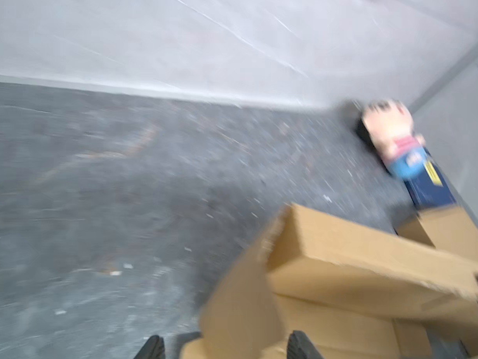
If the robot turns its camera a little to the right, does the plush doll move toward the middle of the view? Yes.
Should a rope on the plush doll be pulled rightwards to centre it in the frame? No.
